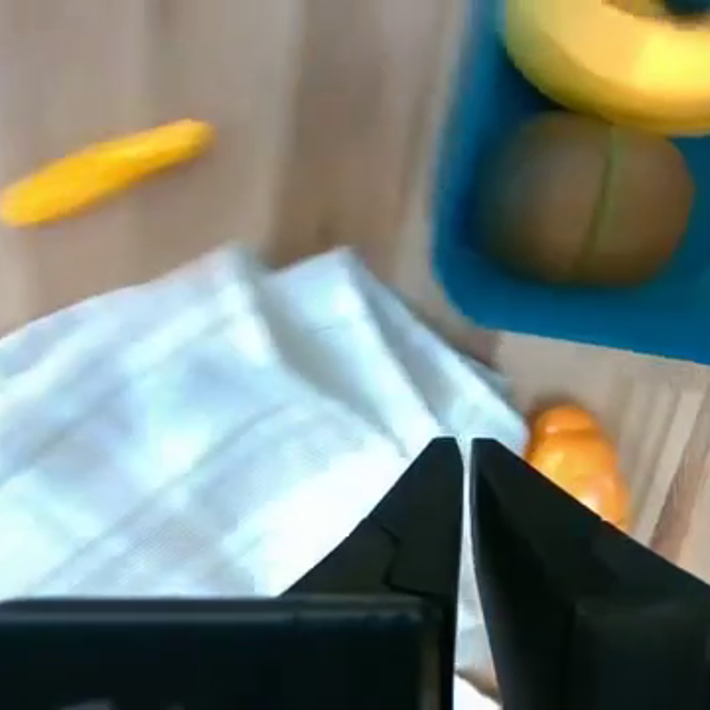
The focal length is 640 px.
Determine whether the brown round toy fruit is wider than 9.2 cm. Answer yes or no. No.
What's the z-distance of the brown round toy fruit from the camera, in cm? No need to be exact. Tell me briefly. Somewhere near 17 cm.
